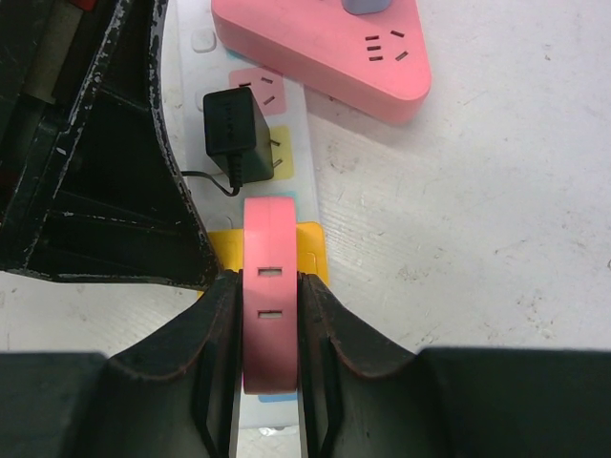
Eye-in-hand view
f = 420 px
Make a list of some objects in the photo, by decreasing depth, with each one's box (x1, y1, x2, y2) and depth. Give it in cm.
white power strip: [176, 0, 320, 428], 28.9 cm
pink power strip: [212, 0, 432, 124], 22.5 cm
black power adapter: [203, 87, 274, 192], 20.3 cm

